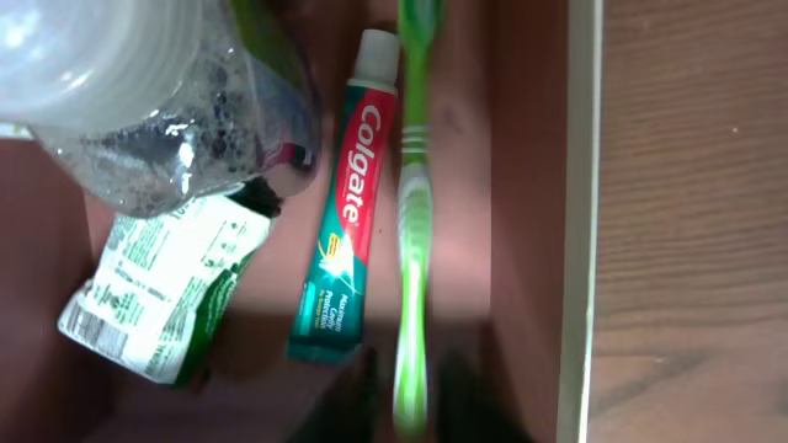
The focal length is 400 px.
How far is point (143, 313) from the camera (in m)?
0.154
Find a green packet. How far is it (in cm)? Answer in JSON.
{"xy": [140, 315], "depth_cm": 15.4}
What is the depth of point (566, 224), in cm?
10.4
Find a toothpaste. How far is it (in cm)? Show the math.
Location: (324, 342)
Edge pixels: (320, 361), (394, 36)
Size in the image = √((394 − 320)² + (361 − 36)²) = 333 px
Actual size ≈ 14.7 cm
Distance from the camera = focal length × actual size / size in the image = 400 × 14.7 / 333 = 17.7 cm
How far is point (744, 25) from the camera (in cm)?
17.8
